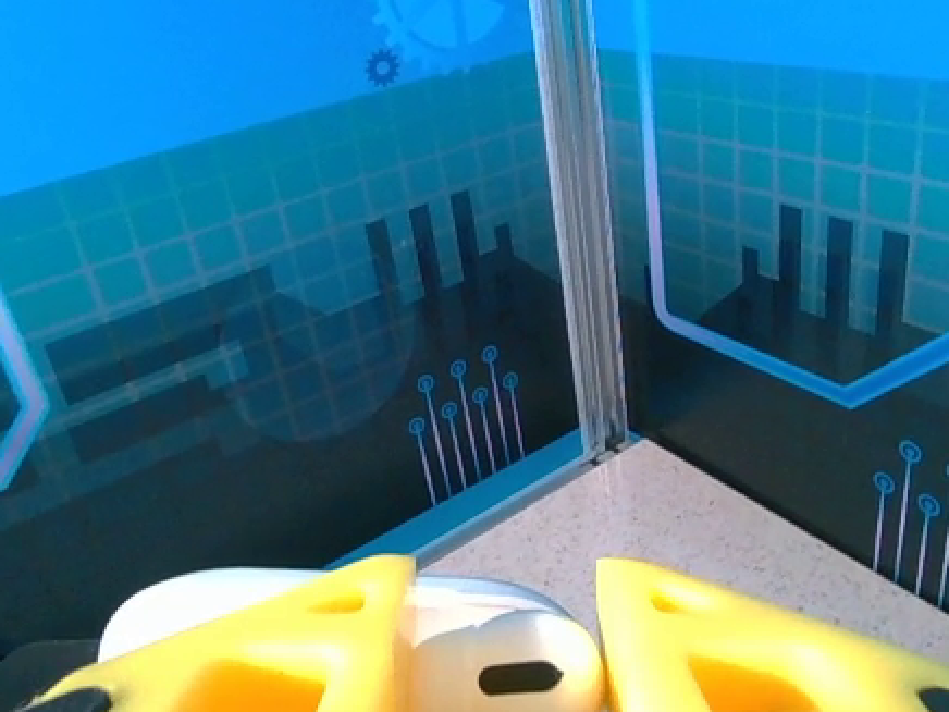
How far the fingers are from the earbud (m)?
0.010 m
